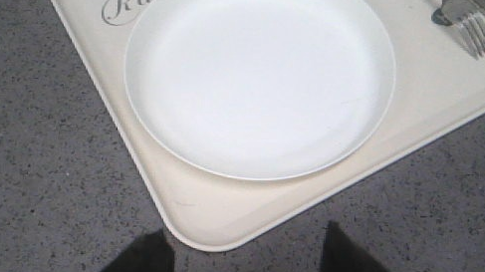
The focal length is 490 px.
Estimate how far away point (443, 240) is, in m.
0.298
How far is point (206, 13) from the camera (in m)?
0.375
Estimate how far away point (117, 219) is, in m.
0.303
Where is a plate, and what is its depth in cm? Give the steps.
Position in the image: (259, 74)
Endpoints: (124, 70), (394, 70)
Apparent span = 394 - 124 = 270 px
Physical span ≈ 18.4 cm
Distance = focal length * physical span / apparent span = 490 * 18.4 / 270 = 33.4 cm
